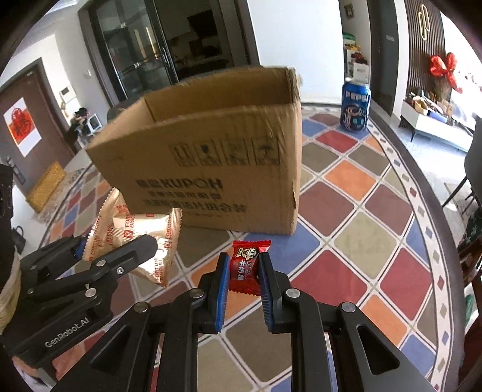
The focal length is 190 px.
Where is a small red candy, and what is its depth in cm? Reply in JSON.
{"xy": [245, 265], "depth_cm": 10.7}
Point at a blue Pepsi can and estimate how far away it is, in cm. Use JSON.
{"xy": [355, 105], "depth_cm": 27.3}
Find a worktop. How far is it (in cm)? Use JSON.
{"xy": [346, 211], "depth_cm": 21.1}
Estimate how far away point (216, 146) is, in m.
0.123
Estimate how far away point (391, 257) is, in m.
0.159
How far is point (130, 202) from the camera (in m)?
0.221
